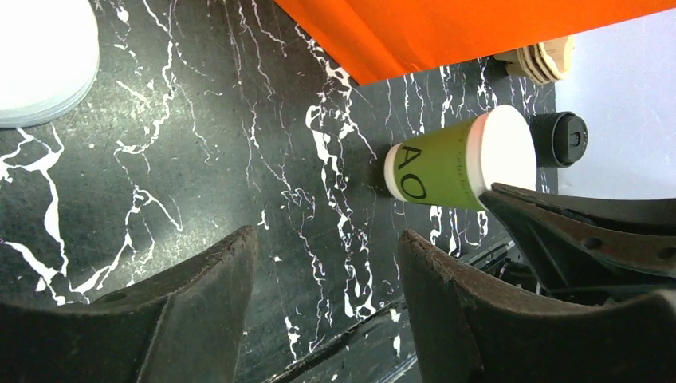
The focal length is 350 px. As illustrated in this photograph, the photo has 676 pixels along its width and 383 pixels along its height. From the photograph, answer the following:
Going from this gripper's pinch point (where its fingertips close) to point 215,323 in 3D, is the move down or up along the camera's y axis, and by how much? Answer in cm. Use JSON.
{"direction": "down", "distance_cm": 1.9}

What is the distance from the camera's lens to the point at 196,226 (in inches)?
9.58

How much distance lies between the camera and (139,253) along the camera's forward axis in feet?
0.728

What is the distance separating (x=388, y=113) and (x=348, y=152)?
6.7cm

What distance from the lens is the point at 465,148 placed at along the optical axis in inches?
10.06

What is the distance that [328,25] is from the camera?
26.9cm

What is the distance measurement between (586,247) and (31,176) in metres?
0.304

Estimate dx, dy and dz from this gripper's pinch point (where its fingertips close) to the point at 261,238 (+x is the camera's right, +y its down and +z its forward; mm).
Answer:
(-53, 17, 125)

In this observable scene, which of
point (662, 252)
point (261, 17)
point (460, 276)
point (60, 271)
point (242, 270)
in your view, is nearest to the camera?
point (460, 276)

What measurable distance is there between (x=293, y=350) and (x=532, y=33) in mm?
293

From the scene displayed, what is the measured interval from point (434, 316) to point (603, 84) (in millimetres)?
697

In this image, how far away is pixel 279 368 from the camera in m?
0.292

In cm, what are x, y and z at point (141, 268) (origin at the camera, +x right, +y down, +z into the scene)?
(-12.4, 4.8, 22.3)

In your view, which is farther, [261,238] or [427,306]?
[261,238]

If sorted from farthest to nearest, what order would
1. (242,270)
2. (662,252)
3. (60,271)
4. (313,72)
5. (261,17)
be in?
(313,72) → (261,17) → (60,271) → (662,252) → (242,270)

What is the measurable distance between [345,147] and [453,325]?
9.90 inches

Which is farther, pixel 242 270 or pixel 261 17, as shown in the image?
pixel 261 17

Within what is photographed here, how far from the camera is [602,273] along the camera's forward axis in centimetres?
19.1

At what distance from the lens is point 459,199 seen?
0.274 m

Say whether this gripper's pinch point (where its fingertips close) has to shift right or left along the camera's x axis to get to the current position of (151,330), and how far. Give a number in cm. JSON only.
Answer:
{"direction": "left", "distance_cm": 3.1}

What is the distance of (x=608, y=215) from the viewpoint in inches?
7.39

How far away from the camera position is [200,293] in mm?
87

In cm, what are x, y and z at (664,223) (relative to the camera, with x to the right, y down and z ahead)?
(16.2, 1.4, 16.6)

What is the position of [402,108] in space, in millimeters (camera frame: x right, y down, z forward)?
(76, -92, 367)

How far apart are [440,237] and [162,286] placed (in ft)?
1.255

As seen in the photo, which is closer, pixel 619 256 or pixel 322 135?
pixel 619 256

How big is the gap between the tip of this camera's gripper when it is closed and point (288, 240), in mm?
147
